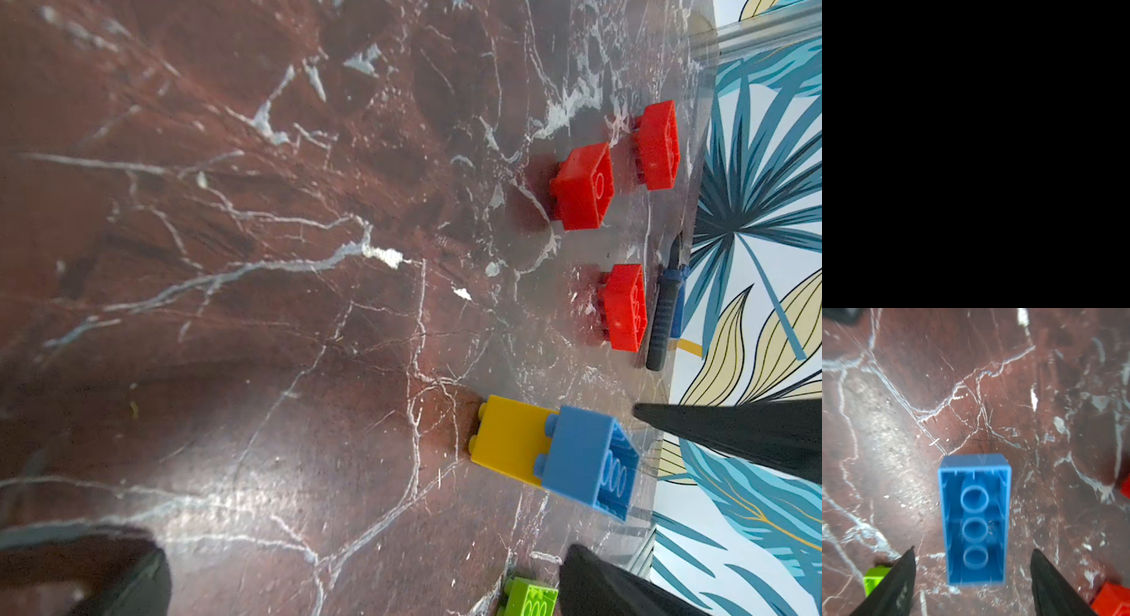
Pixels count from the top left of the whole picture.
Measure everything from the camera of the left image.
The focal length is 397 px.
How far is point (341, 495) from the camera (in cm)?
13.9
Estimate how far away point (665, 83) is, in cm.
39.6
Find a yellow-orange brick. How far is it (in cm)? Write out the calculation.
Position in the image: (511, 438)
Opposite edges: (502, 474), (520, 402)
Apparent size = sqrt((520 - 502)^2 + (474 - 402)^2) = 74 px
Real size ≈ 3.2 cm
Distance from the camera = focal length * real size / apparent size = 397 * 3.2 / 74 = 17.2 cm
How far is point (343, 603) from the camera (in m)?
0.146
